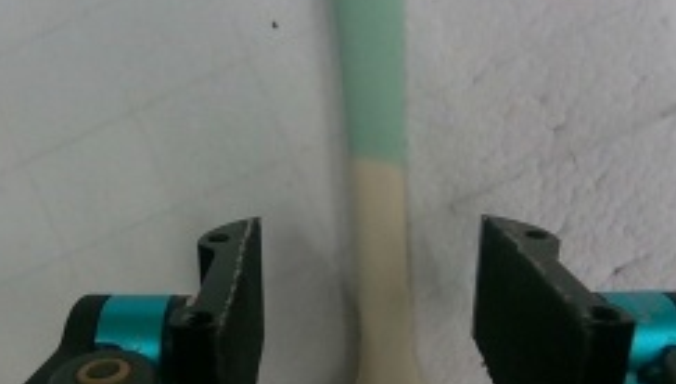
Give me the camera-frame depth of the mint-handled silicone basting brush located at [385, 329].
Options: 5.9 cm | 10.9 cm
10.9 cm
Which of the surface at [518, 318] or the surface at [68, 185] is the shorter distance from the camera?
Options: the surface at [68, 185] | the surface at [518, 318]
the surface at [518, 318]
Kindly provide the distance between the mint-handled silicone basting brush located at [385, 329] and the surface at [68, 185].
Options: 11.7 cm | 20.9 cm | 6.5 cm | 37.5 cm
6.5 cm
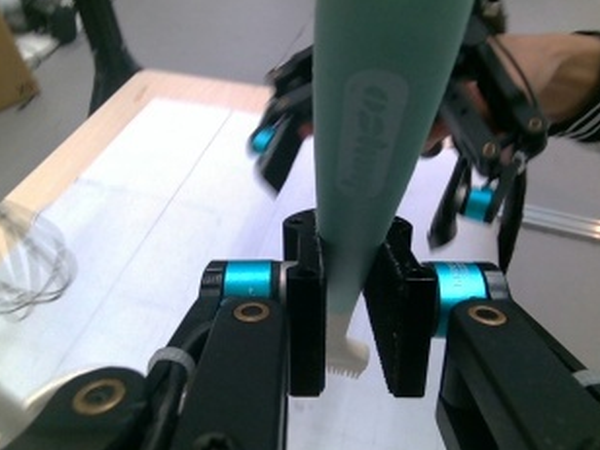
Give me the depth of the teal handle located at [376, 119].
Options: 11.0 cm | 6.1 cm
6.1 cm
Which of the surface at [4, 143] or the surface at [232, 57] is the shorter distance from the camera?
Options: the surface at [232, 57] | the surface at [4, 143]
the surface at [4, 143]
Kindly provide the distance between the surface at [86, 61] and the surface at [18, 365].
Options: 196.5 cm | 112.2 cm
196.5 cm
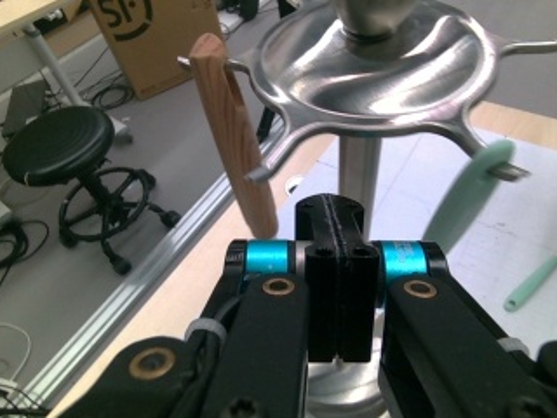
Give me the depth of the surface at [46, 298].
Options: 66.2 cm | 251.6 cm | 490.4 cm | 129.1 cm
129.1 cm
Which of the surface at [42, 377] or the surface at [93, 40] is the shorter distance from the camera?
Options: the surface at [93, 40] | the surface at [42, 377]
the surface at [42, 377]
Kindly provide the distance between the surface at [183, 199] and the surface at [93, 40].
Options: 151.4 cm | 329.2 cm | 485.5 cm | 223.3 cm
151.4 cm
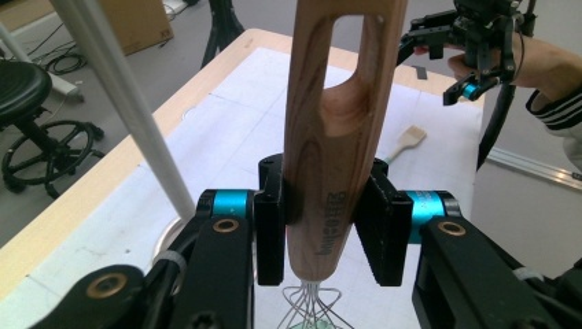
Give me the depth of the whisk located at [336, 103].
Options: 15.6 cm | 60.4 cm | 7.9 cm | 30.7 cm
7.9 cm
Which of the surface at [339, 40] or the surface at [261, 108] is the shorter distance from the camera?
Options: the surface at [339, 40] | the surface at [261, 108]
the surface at [261, 108]
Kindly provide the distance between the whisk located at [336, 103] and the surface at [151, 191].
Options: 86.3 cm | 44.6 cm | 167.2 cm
44.6 cm
